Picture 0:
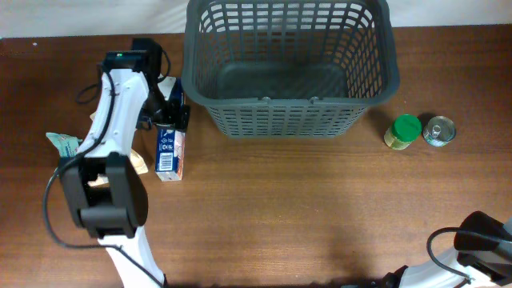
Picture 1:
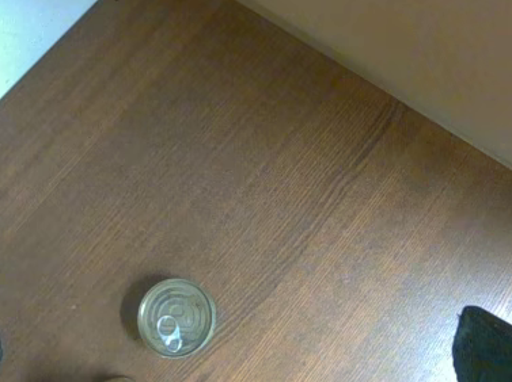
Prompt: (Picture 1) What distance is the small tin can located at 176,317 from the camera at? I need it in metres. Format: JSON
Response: {"value_m": 0.436}

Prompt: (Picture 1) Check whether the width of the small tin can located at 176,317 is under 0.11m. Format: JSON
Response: {"value": true}

